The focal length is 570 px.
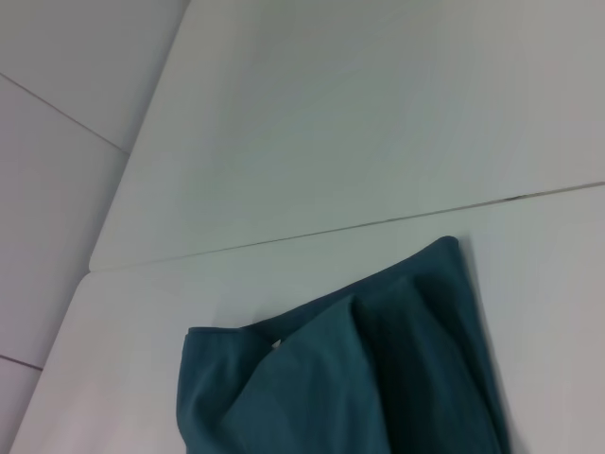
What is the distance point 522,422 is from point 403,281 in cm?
13.9

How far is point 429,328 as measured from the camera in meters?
0.418

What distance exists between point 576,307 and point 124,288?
1.994ft

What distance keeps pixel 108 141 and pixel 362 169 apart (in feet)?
1.956

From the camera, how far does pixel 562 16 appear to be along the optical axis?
0.493 m

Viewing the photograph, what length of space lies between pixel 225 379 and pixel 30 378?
486 mm

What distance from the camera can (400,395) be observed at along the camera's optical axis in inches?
16.03

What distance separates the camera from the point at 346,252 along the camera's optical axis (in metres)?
0.538

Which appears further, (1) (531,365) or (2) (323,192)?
(2) (323,192)

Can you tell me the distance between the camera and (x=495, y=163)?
47.0cm

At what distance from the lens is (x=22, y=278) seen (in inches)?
34.20

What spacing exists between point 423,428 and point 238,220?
0.371m

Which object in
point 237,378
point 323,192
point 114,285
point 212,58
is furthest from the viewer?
point 212,58

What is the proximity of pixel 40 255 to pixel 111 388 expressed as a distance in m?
0.296

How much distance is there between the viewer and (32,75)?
0.925 meters

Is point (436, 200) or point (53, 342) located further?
point (53, 342)

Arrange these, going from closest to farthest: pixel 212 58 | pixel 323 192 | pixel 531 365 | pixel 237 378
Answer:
pixel 531 365, pixel 237 378, pixel 323 192, pixel 212 58

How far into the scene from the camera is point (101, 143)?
0.994 m

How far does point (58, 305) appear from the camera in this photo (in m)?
0.898

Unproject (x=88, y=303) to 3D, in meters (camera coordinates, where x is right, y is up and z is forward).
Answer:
(-0.327, -0.110, 0.856)

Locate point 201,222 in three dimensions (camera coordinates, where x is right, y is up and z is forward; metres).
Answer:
(-0.138, 0.008, 0.742)

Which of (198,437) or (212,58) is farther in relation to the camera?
(212,58)

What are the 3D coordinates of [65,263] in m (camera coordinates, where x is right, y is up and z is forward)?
(-0.385, -0.054, 0.916)
